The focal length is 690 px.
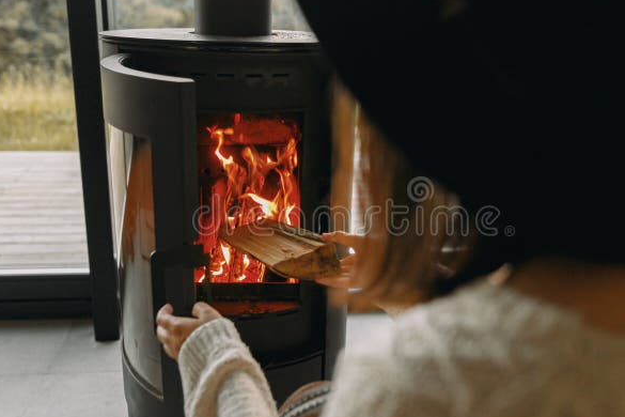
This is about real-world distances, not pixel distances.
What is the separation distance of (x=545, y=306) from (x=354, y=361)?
14 cm

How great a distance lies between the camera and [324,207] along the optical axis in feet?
4.67

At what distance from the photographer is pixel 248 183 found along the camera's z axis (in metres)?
1.42

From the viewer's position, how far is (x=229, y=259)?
4.88ft

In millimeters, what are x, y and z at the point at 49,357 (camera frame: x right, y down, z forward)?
(-833, 473, 2263)

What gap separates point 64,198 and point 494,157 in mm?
2286

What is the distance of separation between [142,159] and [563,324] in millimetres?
969

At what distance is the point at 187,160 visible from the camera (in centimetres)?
116

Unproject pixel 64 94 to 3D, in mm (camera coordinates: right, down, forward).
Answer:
(-783, -360, 2248)

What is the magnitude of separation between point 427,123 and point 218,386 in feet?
1.66

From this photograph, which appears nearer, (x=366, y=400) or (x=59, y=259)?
(x=366, y=400)

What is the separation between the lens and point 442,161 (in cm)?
49

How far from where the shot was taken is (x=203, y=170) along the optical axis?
1.39 meters

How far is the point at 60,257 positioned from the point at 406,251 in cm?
215

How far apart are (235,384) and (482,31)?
0.56 metres

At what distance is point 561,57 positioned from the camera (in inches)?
17.3

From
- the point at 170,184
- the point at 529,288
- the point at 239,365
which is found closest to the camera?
the point at 529,288

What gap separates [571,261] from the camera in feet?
1.55

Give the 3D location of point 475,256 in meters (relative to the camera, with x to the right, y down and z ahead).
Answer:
(0.13, 0.04, 0.54)

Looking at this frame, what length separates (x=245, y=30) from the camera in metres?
1.39

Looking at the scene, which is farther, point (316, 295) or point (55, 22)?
point (55, 22)

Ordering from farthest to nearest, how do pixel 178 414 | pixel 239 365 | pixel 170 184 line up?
pixel 178 414
pixel 170 184
pixel 239 365
